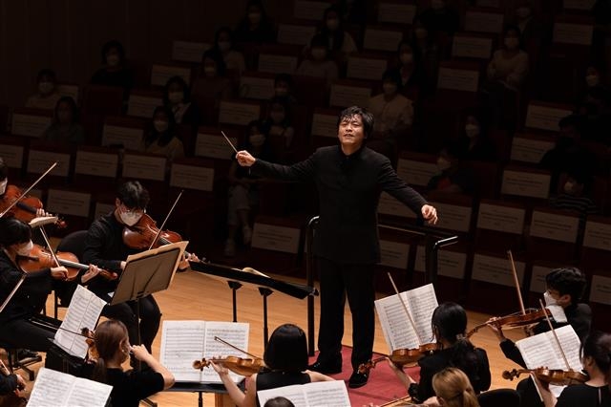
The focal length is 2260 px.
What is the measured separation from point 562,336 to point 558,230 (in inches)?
204

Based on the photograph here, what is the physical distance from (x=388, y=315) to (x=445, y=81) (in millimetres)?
7669

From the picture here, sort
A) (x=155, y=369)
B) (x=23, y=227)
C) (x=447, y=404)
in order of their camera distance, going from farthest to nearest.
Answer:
(x=23, y=227) > (x=155, y=369) > (x=447, y=404)

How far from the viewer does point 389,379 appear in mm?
10305

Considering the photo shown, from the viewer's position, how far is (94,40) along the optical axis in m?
19.9

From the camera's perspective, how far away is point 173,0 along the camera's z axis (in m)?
20.7

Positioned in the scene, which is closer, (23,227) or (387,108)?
(23,227)

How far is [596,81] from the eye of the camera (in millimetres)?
16047

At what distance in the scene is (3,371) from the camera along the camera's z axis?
8.20m

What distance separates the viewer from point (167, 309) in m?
13.0

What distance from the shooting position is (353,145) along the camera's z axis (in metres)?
9.70

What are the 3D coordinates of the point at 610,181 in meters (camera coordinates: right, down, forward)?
(1.89, -0.14, 13.98)

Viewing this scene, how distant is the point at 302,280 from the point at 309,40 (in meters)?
4.71

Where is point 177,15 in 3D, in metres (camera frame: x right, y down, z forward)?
(-1.18, -1.73, 20.80)

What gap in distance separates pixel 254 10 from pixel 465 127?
4.08 m

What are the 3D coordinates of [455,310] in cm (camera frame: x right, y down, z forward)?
(54, 38, 807)

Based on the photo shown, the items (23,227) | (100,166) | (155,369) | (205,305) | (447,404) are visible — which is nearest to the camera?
(447,404)

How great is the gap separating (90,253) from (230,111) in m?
6.39

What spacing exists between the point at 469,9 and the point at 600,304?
18.4ft

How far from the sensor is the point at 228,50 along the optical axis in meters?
18.5

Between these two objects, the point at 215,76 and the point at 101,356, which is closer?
the point at 101,356

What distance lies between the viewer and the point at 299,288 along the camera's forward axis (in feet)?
30.4

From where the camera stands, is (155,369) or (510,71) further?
(510,71)
